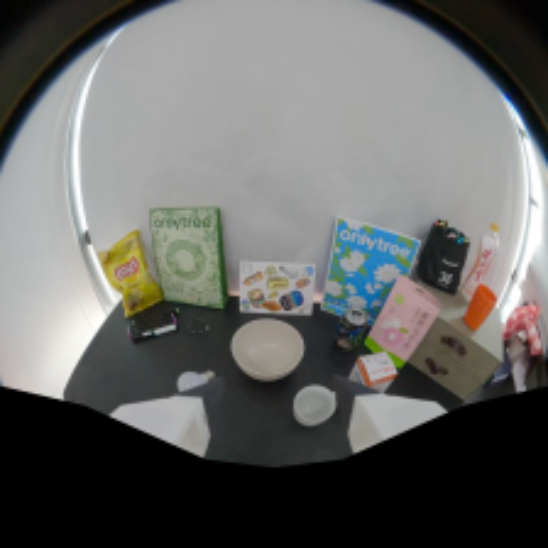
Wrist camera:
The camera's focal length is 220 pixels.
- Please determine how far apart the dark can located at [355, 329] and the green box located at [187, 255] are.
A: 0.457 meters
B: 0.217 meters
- A
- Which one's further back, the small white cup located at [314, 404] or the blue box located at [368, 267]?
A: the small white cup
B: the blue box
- B
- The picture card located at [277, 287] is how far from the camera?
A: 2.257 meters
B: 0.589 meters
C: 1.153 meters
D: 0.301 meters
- B
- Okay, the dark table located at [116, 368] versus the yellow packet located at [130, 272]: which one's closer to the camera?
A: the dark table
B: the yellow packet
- A
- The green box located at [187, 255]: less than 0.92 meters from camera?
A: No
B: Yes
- B
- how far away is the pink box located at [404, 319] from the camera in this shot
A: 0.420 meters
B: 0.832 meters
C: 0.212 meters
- A
